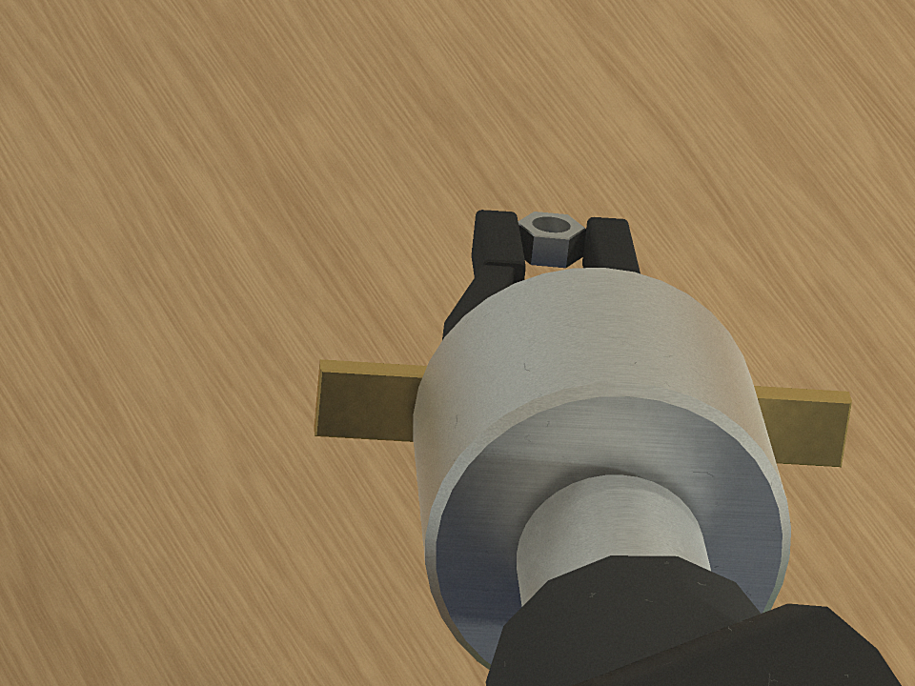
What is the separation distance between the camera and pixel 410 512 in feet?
7.974

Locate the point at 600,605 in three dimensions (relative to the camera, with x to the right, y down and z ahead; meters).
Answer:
(0.029, 0.052, 0.714)

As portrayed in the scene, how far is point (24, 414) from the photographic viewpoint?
96.74 inches

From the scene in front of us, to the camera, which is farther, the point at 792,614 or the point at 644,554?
the point at 644,554

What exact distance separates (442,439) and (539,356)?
2.9cm

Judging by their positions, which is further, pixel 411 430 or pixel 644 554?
pixel 411 430

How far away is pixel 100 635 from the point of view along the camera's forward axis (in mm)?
2349

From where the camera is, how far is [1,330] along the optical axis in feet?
8.210

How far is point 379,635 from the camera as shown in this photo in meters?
2.365

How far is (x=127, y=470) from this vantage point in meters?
2.434

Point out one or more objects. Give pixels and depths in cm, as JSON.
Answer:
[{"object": "nut", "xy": [552, 239], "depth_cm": 93.5}]

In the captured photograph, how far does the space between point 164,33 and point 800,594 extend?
665 millimetres

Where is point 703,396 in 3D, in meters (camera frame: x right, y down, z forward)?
(0.054, 0.012, 0.783)

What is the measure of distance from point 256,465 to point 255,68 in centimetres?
37.1

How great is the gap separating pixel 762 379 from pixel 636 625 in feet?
6.008

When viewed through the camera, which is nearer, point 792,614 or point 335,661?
point 792,614

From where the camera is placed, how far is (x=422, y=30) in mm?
2715

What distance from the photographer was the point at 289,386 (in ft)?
8.171
